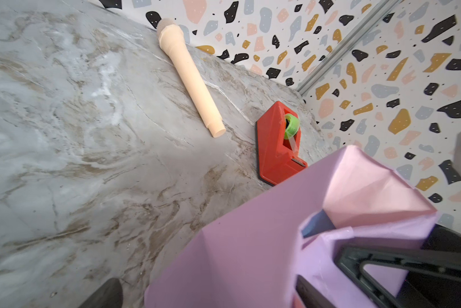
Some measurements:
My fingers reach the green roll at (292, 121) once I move sixteen centimetres right, two centimetres up and thirty centimetres forward.
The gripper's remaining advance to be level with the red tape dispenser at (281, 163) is twenty-three centimetres.
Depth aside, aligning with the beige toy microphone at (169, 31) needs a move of six centimetres left and sixteen centimetres up.
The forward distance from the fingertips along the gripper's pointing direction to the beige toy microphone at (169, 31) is thirty-six centimetres.
